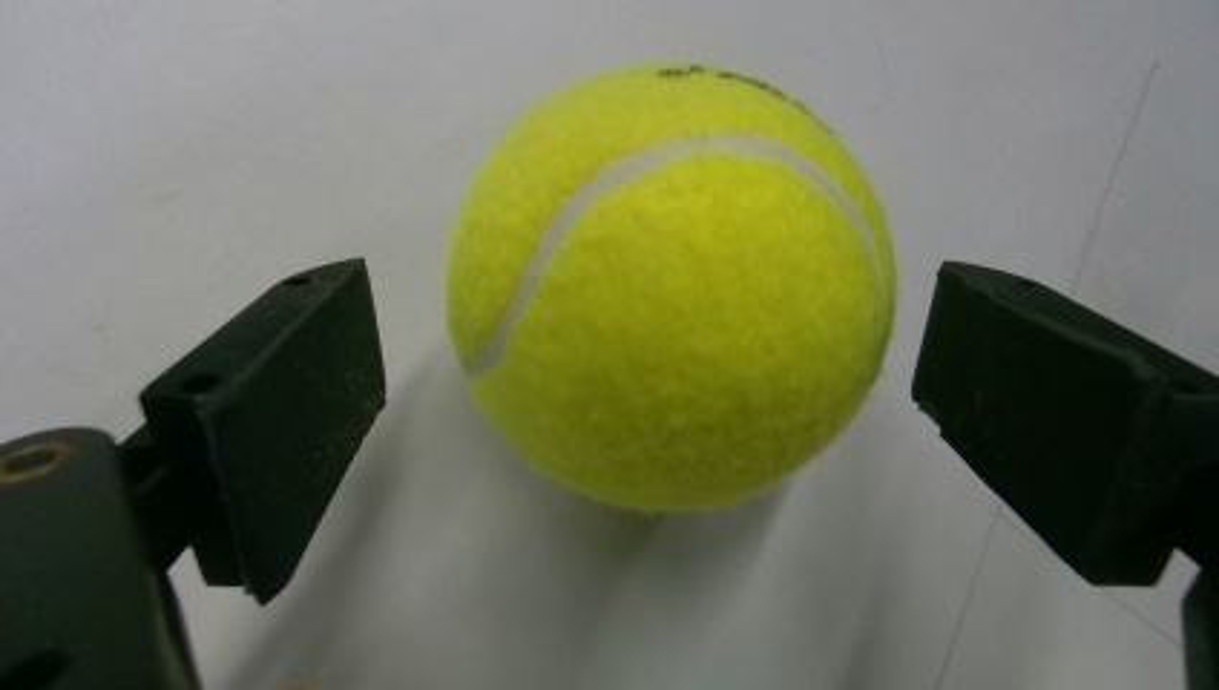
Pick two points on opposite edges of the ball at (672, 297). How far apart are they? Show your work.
Actual size ~ 5.7 cm
Edge pixels: (672, 67), (672, 510)
Size in pixels = 510 - 67 = 443 px
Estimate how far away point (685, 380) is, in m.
0.069
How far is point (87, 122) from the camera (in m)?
0.125
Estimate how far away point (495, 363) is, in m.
0.079
